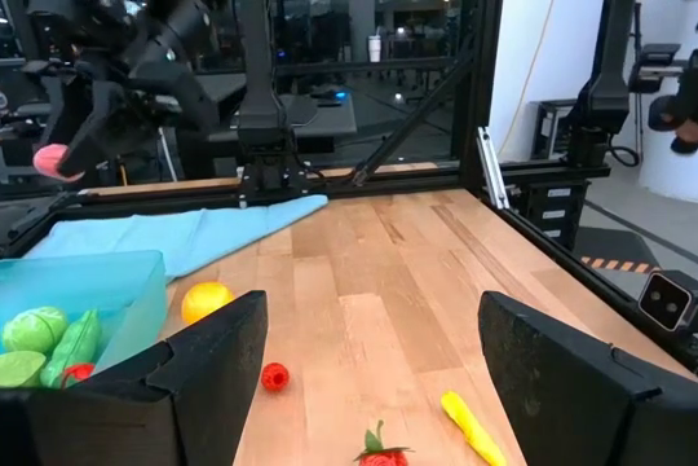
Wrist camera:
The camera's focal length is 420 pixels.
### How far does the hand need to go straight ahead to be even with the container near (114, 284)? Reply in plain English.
The along-axis distance from the fingertips to the container near (114, 284) works out to 309 millimeters.

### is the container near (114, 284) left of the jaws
yes

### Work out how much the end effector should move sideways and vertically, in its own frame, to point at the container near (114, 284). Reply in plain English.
In the gripper frame, pointing the fingers straight at the container near (114, 284) calls for a shift of 253 millimeters left and 146 millimeters down.

